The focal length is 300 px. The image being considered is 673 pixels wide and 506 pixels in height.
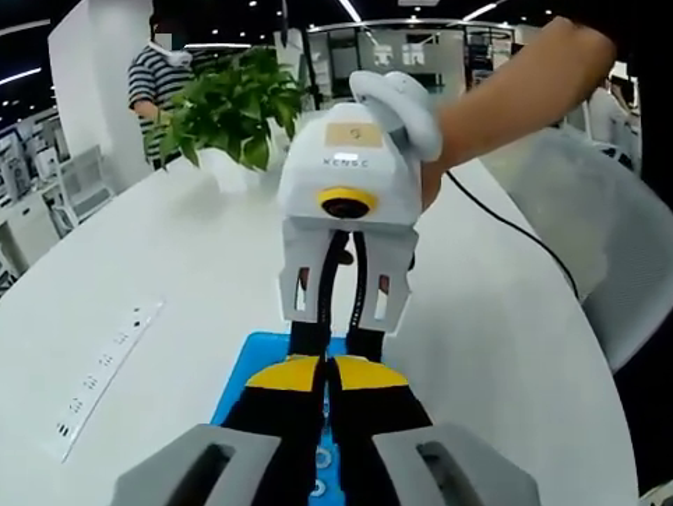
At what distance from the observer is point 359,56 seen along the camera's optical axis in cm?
492.0

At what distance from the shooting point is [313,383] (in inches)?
3.72

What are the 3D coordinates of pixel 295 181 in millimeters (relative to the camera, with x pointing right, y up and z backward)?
(-18, 32, -129)

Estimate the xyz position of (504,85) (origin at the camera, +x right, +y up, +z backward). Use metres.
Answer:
(0.135, 0.127, -0.177)

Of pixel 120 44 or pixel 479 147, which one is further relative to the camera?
pixel 120 44

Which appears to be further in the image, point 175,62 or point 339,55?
point 339,55

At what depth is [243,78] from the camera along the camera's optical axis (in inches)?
22.21

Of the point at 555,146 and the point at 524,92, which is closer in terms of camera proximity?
the point at 524,92

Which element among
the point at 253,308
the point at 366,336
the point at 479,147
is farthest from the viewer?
the point at 253,308

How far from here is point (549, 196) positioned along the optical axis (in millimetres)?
415

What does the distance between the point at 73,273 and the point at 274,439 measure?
2.279 feet

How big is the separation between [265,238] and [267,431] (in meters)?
0.456

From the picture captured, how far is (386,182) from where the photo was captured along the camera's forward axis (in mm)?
123

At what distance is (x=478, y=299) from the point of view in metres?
0.330

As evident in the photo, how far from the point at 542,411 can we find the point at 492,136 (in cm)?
25.2

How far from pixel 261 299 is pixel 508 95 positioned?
1.170 ft

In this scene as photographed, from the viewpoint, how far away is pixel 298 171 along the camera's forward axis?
0.412ft

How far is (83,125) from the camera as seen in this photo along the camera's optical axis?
194.8 cm

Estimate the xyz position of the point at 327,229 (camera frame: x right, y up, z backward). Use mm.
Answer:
(-6, 14, -181)

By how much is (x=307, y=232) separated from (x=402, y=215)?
0.062 meters

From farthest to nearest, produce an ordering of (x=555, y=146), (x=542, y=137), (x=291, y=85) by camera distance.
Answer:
(x=291, y=85), (x=542, y=137), (x=555, y=146)

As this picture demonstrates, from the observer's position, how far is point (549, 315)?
0.283 metres

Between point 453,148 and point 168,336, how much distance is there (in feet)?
1.251
